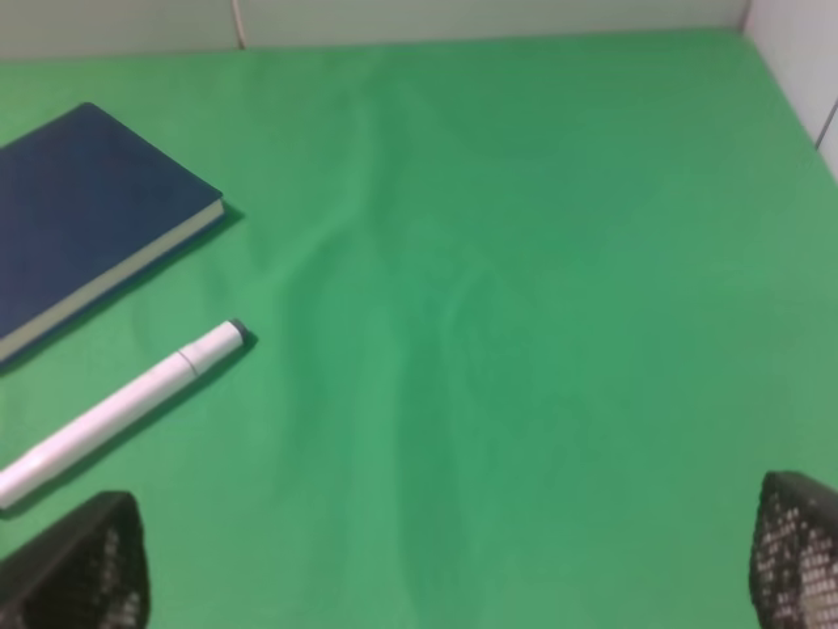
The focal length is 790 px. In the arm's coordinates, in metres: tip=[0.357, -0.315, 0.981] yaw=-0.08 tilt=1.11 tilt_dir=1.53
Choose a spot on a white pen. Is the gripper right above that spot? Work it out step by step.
White pen: at (111, 416)
Spot straight below the gripper: below the picture
Error right in the picture ≈ -0.175 m
Error up in the picture ≈ 0.175 m
Picture right, in the arm's axes = (cos(yaw), sin(yaw)) = (cos(-0.08), sin(-0.08)) = (0.997, -0.080)
Picture up, in the arm's axes = (-sin(yaw), cos(yaw)) = (0.080, 0.997)
Move = error right * picture right + error up * picture up = -0.175 * (0.997, -0.080) + 0.175 * (0.080, 0.997) = (-0.160, 0.188) m
Goal = tip + move = (0.357, -0.315) + (-0.160, 0.188) = (0.197, -0.127) m
Length of the move = sqrt((-0.160)^2 + 0.188^2) = 0.247 m
Lined up (within 0.02 m)? 0.247 >= 0.02, so no
